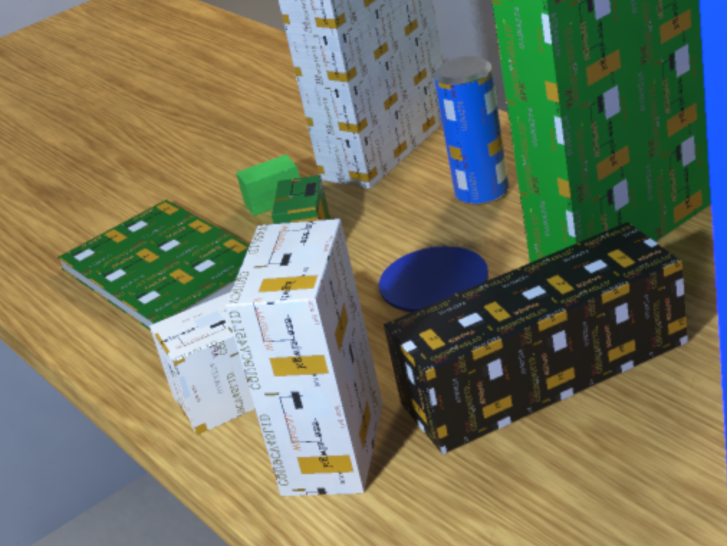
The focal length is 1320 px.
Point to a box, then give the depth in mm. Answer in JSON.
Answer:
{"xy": [306, 357], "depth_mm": 881}

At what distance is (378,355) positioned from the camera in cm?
107.7

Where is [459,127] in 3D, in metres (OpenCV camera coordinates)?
(0.087, -0.133, 1.196)

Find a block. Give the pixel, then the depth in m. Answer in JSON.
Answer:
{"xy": [265, 183], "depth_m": 1.293}

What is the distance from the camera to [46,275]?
1285mm

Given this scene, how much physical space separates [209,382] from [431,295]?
0.22 m

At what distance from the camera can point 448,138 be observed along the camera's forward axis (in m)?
1.21

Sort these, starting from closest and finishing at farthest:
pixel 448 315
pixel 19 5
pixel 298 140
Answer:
pixel 448 315, pixel 298 140, pixel 19 5

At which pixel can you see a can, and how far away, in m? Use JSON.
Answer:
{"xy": [471, 130], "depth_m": 1.195}

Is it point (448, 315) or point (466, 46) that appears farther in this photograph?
point (466, 46)

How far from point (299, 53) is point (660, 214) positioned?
37.8 cm

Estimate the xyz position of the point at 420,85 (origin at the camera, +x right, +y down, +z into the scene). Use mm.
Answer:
(58, -192, 1346)

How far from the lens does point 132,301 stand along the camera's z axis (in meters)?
1.19

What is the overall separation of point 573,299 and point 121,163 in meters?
0.67

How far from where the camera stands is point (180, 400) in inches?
41.17

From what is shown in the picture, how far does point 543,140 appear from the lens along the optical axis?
103.6cm

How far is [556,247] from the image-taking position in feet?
3.58

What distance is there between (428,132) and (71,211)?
1.253 feet

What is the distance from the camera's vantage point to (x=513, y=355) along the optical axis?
947 mm

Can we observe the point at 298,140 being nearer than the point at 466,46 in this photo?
Yes
